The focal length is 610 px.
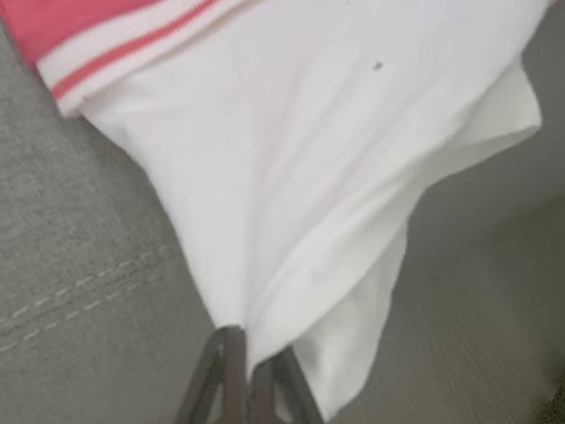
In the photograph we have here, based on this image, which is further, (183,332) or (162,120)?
(183,332)

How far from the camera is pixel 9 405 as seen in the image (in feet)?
0.553

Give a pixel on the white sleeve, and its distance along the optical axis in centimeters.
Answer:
[308,139], 13.0 centimeters

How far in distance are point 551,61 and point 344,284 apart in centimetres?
18.7

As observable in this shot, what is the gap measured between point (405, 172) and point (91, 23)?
89 millimetres

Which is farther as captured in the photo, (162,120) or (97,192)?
(97,192)

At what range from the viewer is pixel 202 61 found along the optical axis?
0.487 ft

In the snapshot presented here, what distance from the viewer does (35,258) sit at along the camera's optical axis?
0.166m

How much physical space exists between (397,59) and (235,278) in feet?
0.218

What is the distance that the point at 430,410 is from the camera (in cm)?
57.3

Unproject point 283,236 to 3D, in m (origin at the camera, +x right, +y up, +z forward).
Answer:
(0.000, -0.005, 0.115)

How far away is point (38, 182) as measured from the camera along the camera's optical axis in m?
0.166

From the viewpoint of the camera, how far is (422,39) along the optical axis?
0.147 metres

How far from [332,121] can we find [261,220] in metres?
0.029

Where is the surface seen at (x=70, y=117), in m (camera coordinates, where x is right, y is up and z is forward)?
(-0.060, 0.026, 0.170)

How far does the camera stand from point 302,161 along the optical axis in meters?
0.126

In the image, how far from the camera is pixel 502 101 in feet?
0.497
